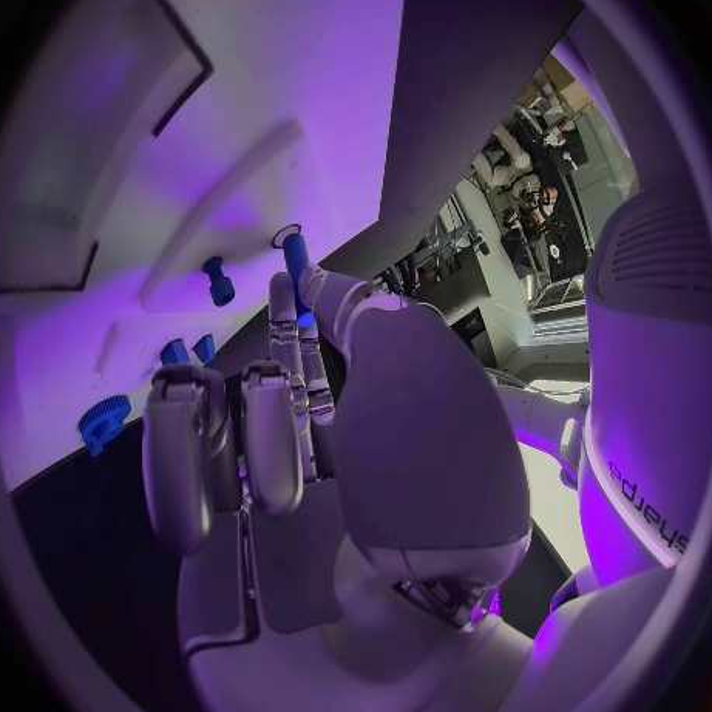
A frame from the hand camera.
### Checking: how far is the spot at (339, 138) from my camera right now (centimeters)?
About 8.4 cm

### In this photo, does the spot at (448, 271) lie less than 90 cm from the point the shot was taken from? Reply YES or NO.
NO

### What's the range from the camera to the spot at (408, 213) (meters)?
About 0.274 m

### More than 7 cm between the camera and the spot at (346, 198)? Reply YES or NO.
YES

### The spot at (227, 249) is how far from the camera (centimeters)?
About 9.6 cm

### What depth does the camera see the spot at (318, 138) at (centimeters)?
About 7.7 cm

